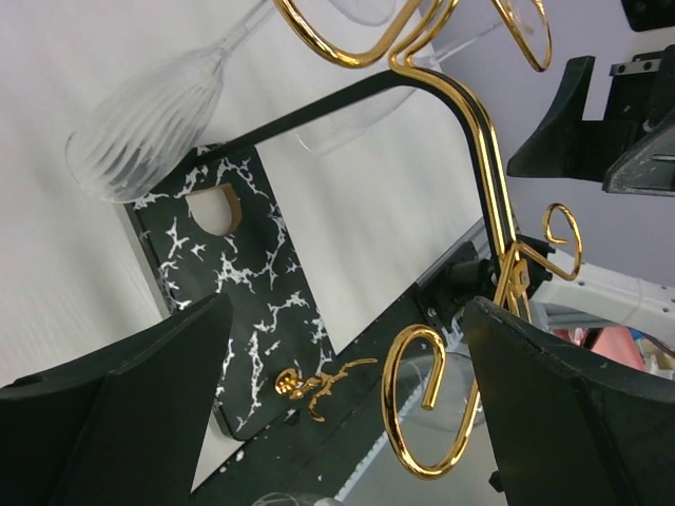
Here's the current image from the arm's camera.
Estimate the true distance between the surface at (57, 63) and the surface at (325, 411). -> It's about 40.1 cm.
Distance from the surface at (138, 65) to the surface at (296, 45)? -> roughly 21.1 cm
I'm wondering how far the surface at (418, 174) is from the surface at (437, 58). -> It's about 28.1 cm.
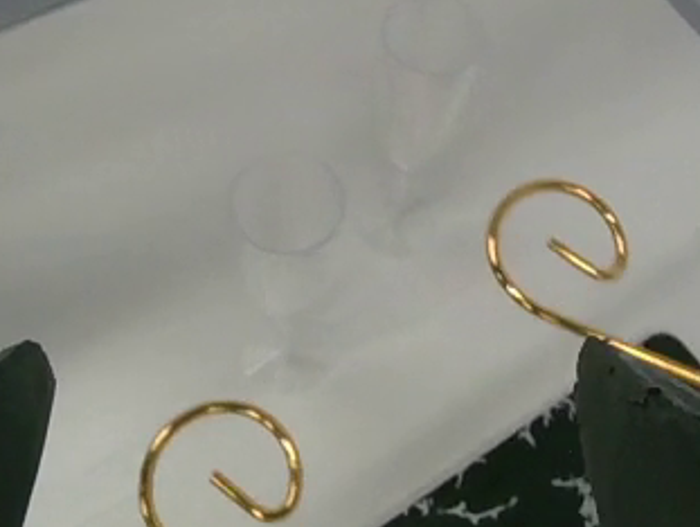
Estimate the true distance between the surface at (383, 206) and the surface at (66, 332). -> It's about 23.8 cm.
Distance from the surface at (613, 57) to the surface at (264, 84)? -> roughly 28.4 cm
I'm wondering how far the surface at (12, 79) is from the surface at (57, 489). -> It's about 32.1 cm.
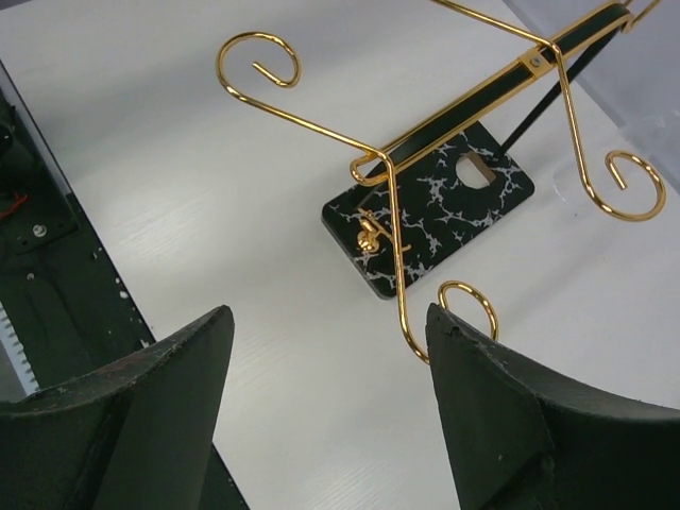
Estimate the true distance between the surface at (107, 318) and the surface at (124, 209). -> It's about 13.0 cm.
Distance from the surface at (147, 234) to the surface at (62, 27)? -> roughly 33.3 cm
I'm wondering how far the surface at (29, 74) is from the surface at (542, 374). -> It's about 68.4 cm.
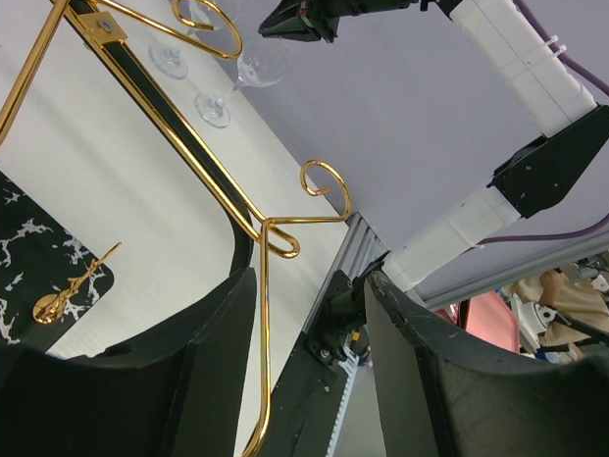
Estimate the true distance between the surface at (29, 121) and the surface at (272, 266). -> It's about 36.5 cm.
Distance from the surface at (226, 128) to the surface at (227, 380)? -> roughly 63.1 cm
I'm wondering how far the surface at (306, 200) is from the surface at (30, 308). -> It's about 52.3 cm.
